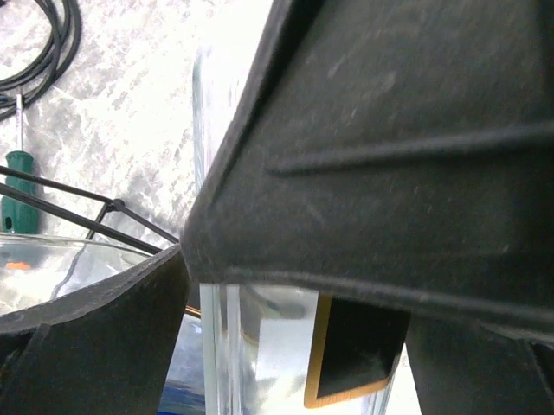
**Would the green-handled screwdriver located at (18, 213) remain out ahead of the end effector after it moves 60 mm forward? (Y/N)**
Y.

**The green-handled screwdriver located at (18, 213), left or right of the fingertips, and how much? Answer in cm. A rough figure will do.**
Left: 26 cm.

